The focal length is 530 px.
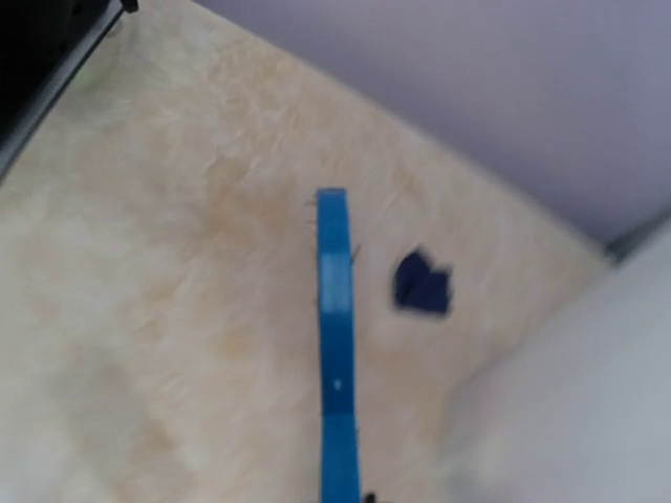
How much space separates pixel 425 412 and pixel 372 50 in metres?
0.384

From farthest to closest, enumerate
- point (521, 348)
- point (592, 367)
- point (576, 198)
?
point (576, 198), point (521, 348), point (592, 367)

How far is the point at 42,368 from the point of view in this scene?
25.0 cm

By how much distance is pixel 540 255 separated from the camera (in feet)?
1.921

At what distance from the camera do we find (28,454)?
226mm

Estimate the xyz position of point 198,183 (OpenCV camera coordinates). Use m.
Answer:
(-0.093, -0.048, 0.369)

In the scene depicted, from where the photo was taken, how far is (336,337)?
12.0 centimetres

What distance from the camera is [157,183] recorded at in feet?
1.147

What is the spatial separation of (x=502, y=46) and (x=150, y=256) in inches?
16.97

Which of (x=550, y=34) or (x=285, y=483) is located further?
(x=550, y=34)

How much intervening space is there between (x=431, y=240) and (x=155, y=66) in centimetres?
28.2

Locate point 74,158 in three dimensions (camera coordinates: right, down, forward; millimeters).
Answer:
(-165, -60, 323)

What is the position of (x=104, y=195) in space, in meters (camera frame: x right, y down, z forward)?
(-0.143, -0.036, 0.322)

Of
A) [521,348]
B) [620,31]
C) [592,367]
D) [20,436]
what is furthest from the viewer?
[620,31]

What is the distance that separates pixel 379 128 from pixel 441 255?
14.8 cm

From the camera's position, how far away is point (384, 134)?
20.99 inches

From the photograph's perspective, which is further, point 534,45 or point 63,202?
point 534,45

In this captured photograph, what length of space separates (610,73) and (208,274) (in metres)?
0.492

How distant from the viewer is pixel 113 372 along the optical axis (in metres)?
0.271

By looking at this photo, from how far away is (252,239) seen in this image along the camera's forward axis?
0.370 m

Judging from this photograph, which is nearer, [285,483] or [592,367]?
[592,367]

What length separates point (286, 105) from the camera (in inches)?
18.53

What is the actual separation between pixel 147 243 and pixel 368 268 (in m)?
0.174
